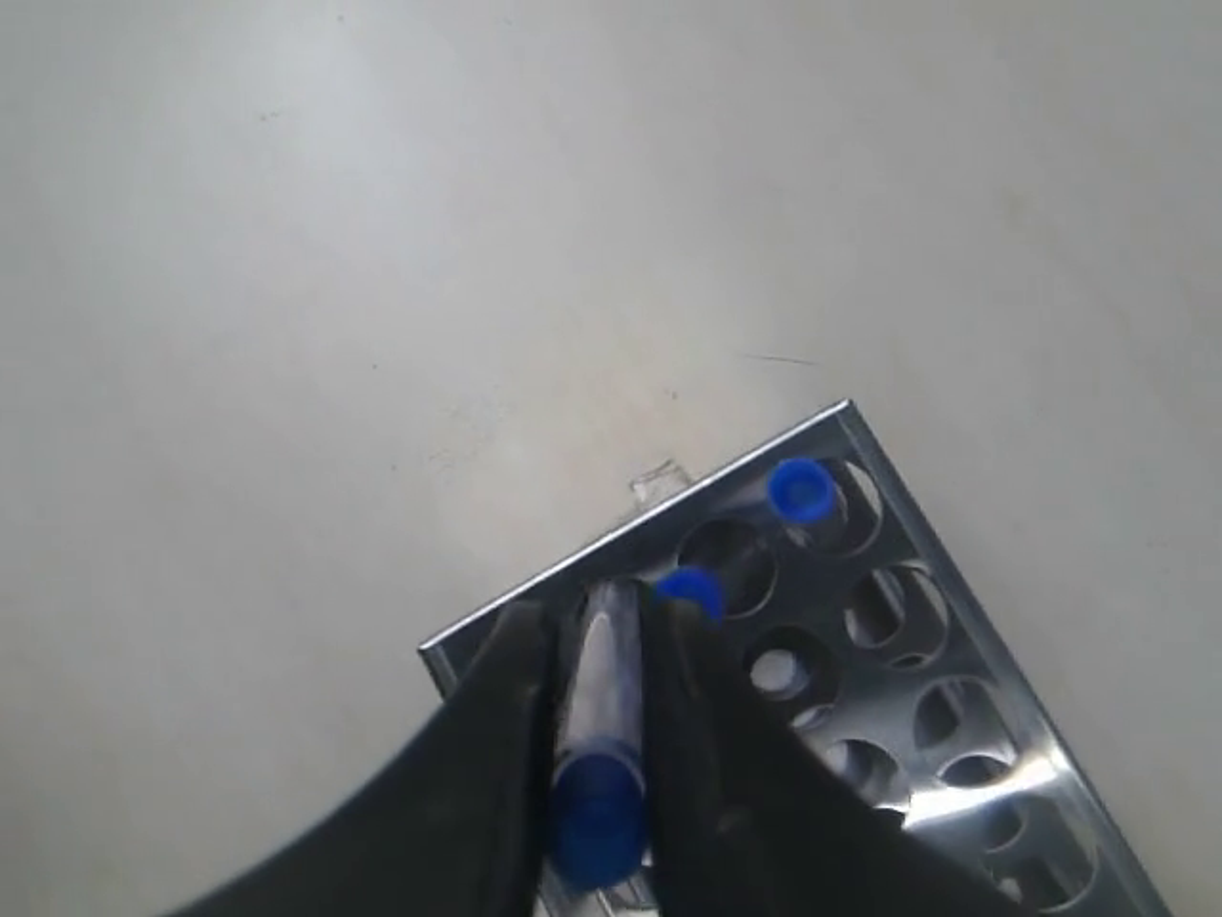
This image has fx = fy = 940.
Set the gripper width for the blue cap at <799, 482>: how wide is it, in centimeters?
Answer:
1.2cm
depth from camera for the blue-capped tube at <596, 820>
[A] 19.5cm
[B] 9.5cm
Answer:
B
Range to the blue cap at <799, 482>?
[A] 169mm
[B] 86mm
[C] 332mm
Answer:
A
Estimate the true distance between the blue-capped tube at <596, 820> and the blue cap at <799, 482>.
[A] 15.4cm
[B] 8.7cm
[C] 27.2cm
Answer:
B
